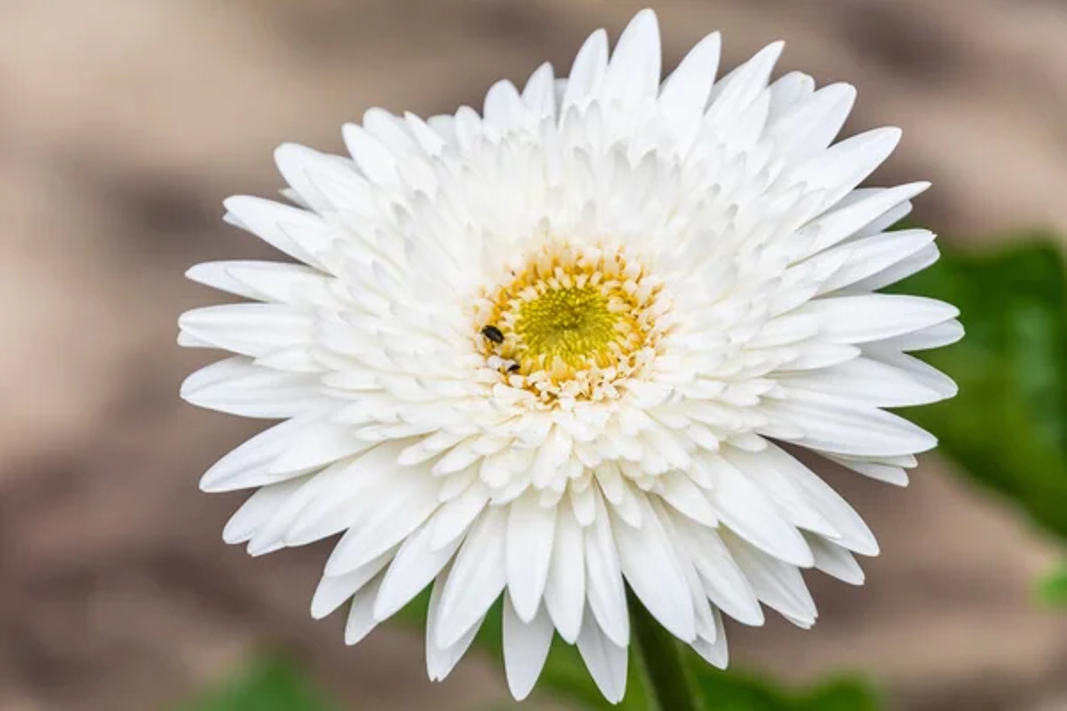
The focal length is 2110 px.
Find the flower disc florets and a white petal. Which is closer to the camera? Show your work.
Flower disc florets: pixel (571, 322), depth ≈ 29.4 cm
White petal: pixel (847, 427), depth ≈ 25.3 cm
Comparison: 25.3 < 29.4
Closer: white petal
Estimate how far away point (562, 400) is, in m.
0.275
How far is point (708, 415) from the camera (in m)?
0.257
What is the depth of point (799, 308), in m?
0.262
